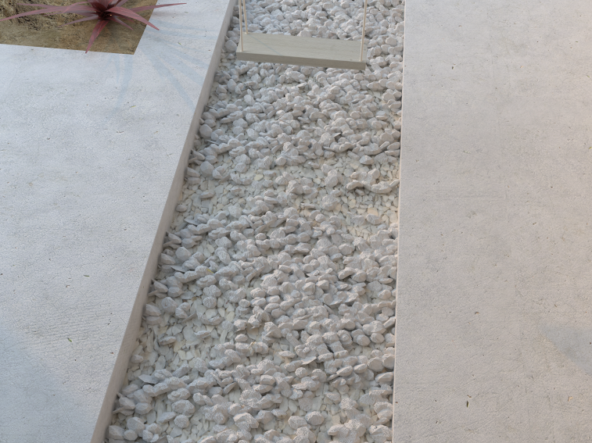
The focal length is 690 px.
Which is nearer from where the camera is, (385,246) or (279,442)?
(279,442)

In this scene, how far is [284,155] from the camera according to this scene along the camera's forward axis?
110 inches

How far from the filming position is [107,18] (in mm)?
3268

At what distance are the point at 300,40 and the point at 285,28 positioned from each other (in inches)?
32.8

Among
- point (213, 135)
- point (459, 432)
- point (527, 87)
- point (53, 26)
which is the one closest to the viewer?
point (459, 432)

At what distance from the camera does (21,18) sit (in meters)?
3.26

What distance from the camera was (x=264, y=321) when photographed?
227cm

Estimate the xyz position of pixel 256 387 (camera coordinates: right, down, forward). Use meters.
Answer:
(-0.12, 0.51, 2.07)

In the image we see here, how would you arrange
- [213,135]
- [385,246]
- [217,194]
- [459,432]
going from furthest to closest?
[213,135], [217,194], [385,246], [459,432]

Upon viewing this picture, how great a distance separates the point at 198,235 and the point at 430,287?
85 centimetres

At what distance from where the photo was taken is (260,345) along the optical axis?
7.15 ft

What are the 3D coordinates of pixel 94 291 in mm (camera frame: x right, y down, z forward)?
(-639, 225, 2217)

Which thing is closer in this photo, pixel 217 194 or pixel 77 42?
pixel 217 194

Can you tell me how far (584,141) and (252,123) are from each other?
137cm

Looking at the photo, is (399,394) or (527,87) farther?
(527,87)

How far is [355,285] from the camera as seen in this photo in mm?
2342

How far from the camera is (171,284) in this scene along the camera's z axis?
2339 mm

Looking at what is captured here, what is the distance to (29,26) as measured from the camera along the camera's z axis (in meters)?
3.25

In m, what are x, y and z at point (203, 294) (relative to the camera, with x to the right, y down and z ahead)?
(-0.31, 0.25, 2.35)

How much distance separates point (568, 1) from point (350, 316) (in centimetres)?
224

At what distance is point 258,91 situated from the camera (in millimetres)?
3099

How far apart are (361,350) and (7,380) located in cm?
106

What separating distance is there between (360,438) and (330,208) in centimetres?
92
